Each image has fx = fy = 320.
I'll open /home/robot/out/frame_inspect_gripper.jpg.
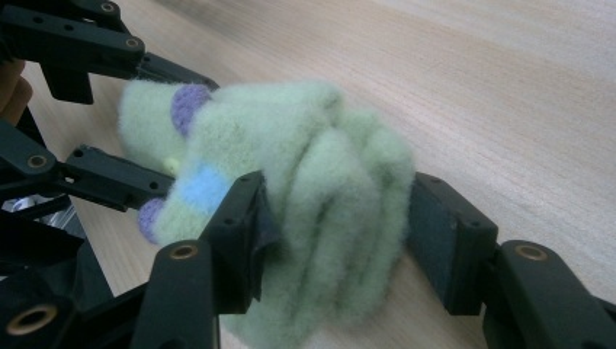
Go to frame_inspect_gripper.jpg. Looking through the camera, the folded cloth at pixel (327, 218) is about 8.4 cm away.
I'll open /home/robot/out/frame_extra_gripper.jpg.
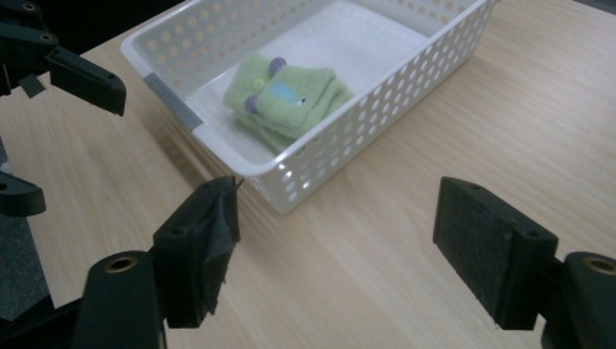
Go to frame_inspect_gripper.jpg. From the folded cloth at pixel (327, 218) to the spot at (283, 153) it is 2.1 cm.
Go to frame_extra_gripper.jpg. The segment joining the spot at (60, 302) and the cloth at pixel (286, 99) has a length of 24.6 cm.
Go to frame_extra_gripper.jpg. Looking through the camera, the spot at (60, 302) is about 24.8 cm away.
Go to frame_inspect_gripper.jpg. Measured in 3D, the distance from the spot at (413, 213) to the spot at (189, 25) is 19.1 cm.
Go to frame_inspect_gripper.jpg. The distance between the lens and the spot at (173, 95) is 12.0 cm.
